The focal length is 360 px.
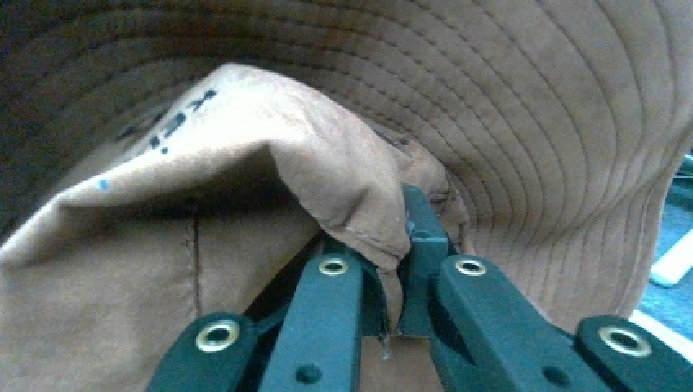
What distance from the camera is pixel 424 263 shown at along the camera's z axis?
89mm

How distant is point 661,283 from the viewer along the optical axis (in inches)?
42.84

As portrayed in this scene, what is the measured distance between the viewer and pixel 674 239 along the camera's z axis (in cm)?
124.7

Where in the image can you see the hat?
[532, 123]
